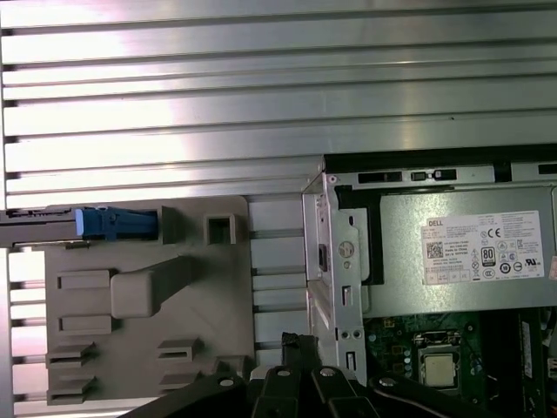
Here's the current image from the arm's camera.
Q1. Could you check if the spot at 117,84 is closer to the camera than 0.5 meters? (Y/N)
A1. Y

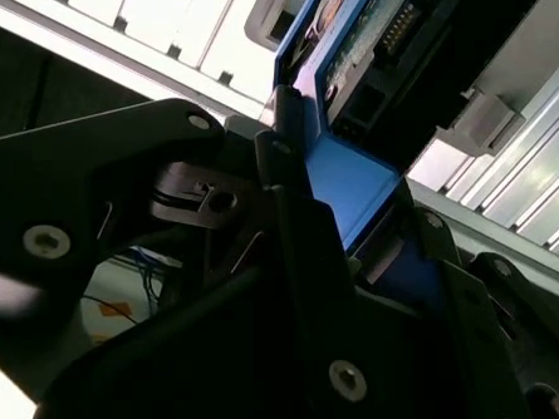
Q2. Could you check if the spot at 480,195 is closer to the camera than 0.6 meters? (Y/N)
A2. Y

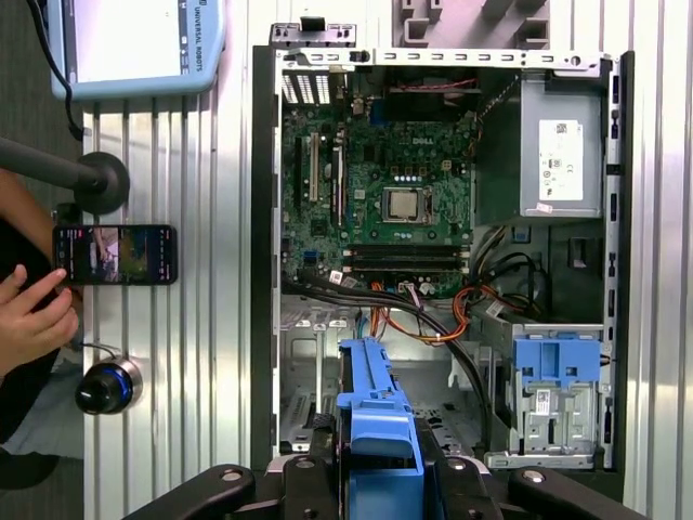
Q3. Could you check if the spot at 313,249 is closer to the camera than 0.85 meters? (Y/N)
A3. Y

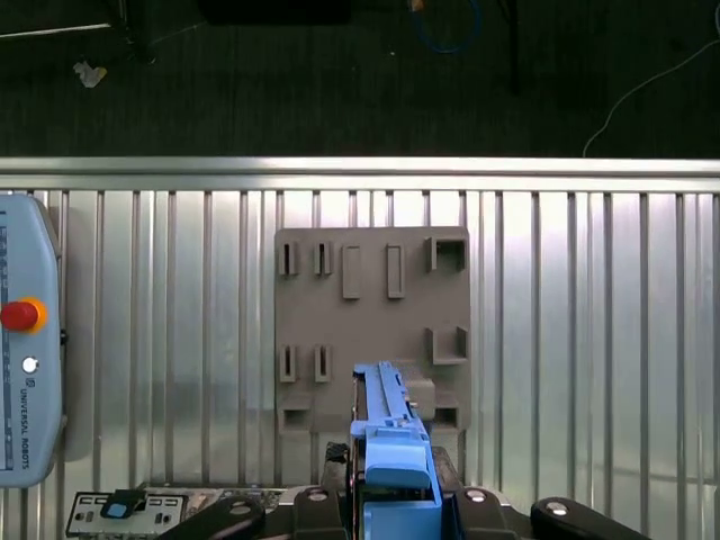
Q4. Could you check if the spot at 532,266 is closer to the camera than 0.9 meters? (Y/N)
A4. Y

